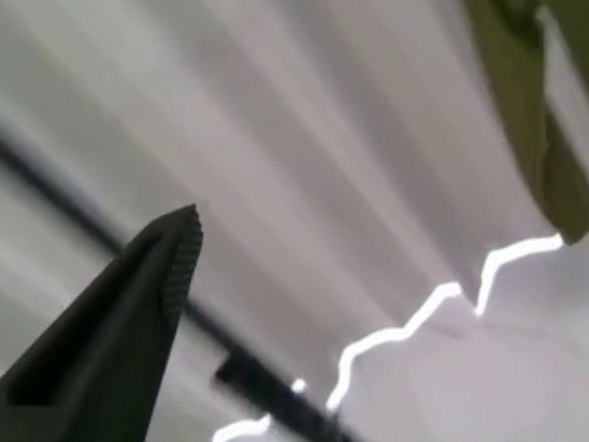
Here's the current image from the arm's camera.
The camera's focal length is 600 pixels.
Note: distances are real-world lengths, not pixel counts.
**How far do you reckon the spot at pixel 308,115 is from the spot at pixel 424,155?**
238 millimeters

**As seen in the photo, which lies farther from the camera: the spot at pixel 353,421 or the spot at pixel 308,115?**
the spot at pixel 353,421

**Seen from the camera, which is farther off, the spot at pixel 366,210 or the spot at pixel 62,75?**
the spot at pixel 366,210

